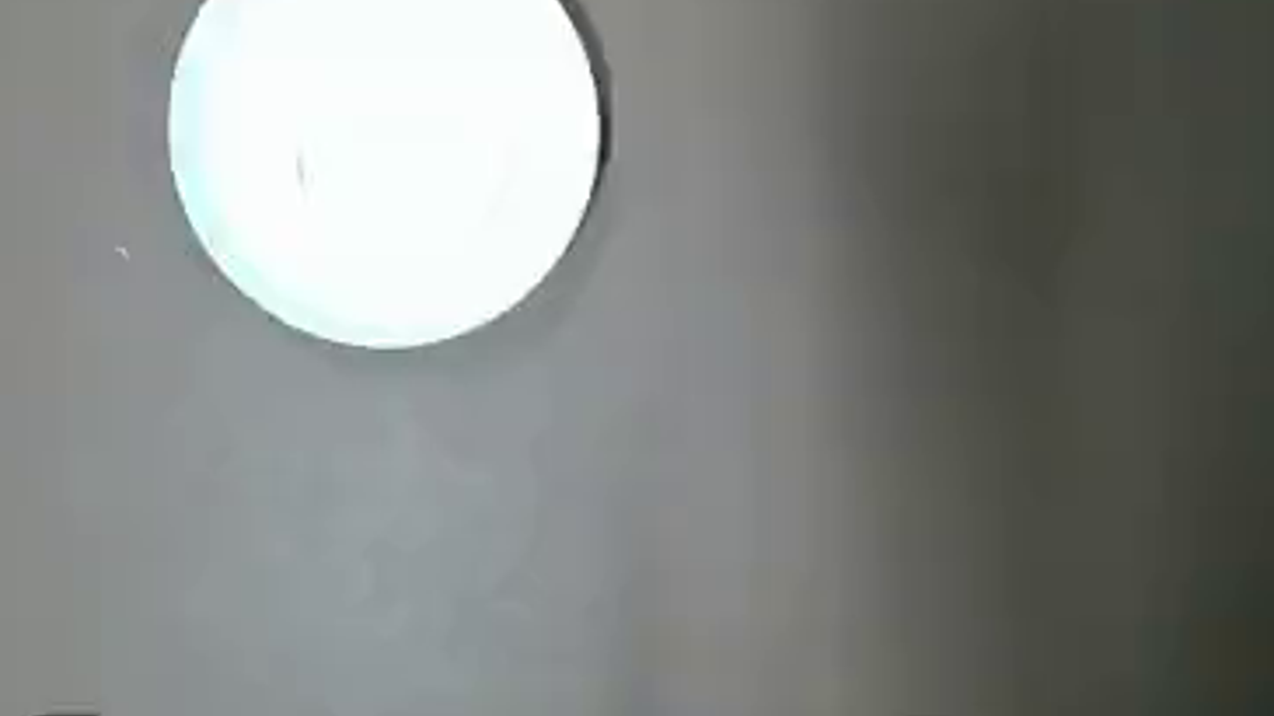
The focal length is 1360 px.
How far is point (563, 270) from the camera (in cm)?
59.8
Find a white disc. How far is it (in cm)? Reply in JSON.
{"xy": [385, 92], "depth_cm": 58.8}
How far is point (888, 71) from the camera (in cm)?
58.2
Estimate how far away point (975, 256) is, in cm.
58.9
